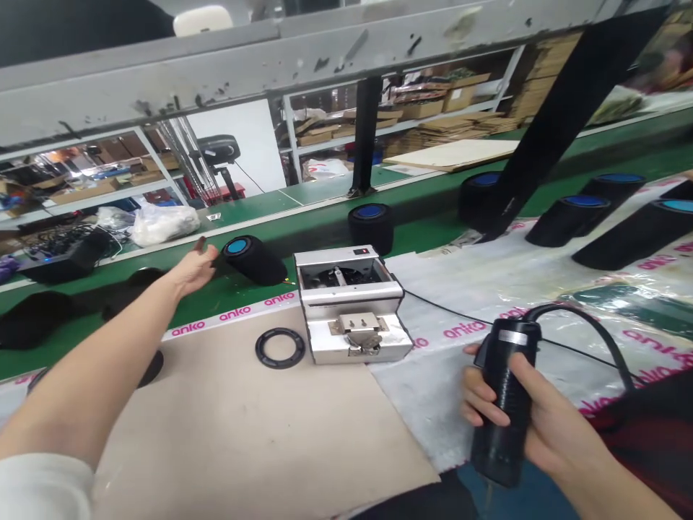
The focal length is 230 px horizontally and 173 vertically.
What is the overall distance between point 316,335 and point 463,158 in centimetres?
107.9

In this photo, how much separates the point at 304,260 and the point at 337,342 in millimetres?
155

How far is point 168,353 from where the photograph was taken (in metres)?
0.326

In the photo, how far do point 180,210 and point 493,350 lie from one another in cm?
87.6

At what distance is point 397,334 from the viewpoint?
326 mm

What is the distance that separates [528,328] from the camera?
330 mm

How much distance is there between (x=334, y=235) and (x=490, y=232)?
12.56 inches

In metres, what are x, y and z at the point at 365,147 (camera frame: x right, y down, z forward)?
(0.050, -0.446, 0.718)

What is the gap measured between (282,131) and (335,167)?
58.2cm

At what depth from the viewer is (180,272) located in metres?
0.308

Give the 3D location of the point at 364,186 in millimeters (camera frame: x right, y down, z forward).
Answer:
(55, -338, 841)

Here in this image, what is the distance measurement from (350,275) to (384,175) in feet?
2.738

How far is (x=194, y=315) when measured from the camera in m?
0.488

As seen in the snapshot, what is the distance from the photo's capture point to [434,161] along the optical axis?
1073 millimetres

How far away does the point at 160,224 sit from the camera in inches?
23.92

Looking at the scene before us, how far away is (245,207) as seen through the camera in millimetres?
1073

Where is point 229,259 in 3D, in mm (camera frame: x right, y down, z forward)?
(-215, 1, 387)

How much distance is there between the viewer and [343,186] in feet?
3.183
